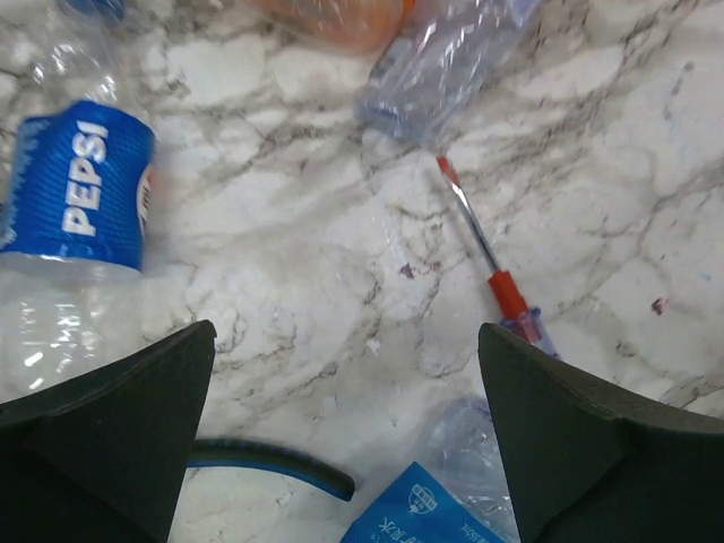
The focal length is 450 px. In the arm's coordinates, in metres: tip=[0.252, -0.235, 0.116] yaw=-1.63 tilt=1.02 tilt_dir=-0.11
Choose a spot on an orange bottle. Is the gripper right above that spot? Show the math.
Orange bottle: pixel (351, 25)
Spot straight below the gripper: (338, 336)
Gap right in the image ≈ 0.004 m
Gap up in the image ≈ 0.166 m
Image right, in the arm's axes = (cos(yaw), sin(yaw)) = (cos(-1.63), sin(-1.63)) = (-0.059, -0.998)
Image up, in the arm's axes = (-sin(yaw), cos(yaw)) = (0.998, -0.059)
Move = gap right × image right + gap up × image up = 0.004 × (-0.059, -0.998) + 0.166 × (0.998, -0.059) = (0.165, -0.014) m
Target = tip + move = (0.252, -0.235) + (0.165, -0.014) = (0.417, -0.249) m
Length of the move = √(0.165² + (-0.014)²) = 0.166 m
Lined up (within 0.02 m)? 0.166 ≥ 0.02, so no
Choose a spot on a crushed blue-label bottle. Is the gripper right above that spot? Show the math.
Crushed blue-label bottle: pixel (76, 204)
Spot straight below the gripper: (338, 336)
Gap right in the image ≈ -0.119 m
Gap up in the image ≈ 0.057 m
Image right, in the arm's axes = (cos(yaw), sin(yaw)) = (cos(-1.63), sin(-1.63)) = (-0.059, -0.998)
Image up, in the arm's axes = (-sin(yaw), cos(yaw)) = (0.998, -0.059)
Move = gap right × image right + gap up × image up = -0.119 × (-0.059, -0.998) + 0.057 × (0.998, -0.059) = (0.064, 0.115) m
Target = tip + move = (0.252, -0.235) + (0.064, 0.115) = (0.316, -0.120) m
Length of the move = √(0.064² + 0.115²) = 0.132 m
Lined up (within 0.02 m)? 0.132 ≥ 0.02, so no
